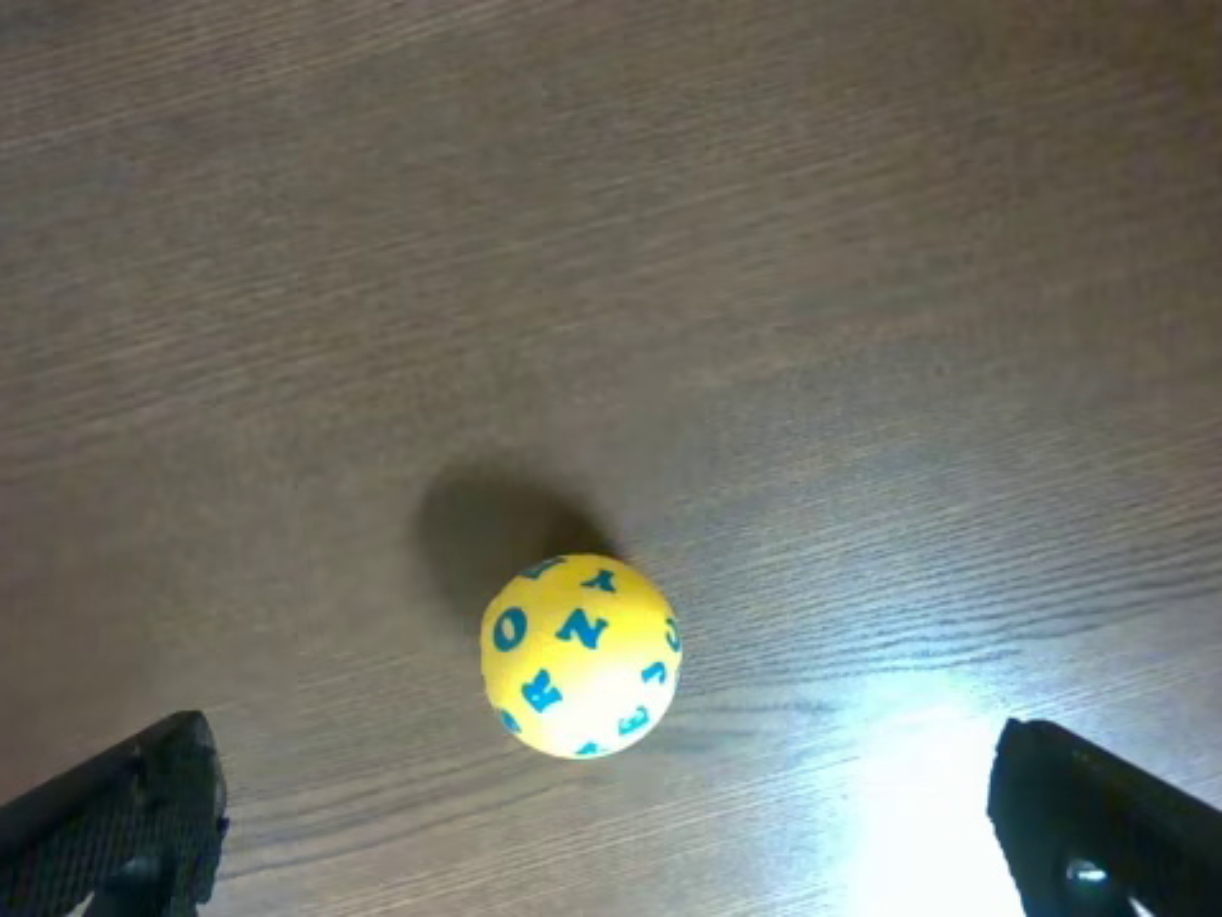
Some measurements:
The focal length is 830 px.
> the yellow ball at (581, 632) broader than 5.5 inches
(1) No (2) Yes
1
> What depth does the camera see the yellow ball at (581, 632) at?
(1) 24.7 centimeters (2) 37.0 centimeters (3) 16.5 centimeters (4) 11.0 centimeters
1
